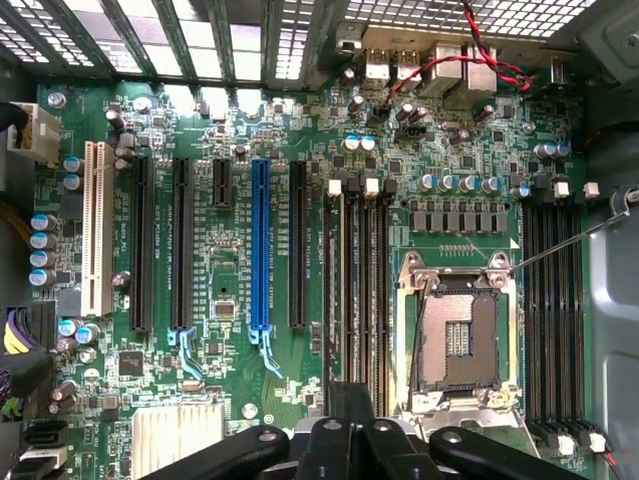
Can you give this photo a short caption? Computer motherboard with an open CPU socket
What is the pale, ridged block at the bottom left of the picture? It is a metal heatsink.
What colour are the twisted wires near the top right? Red and black
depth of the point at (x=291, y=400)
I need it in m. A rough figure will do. 0.22 m.
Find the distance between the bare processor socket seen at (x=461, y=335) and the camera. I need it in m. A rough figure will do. 0.23 m.
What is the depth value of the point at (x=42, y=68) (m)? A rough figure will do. 0.20 m.
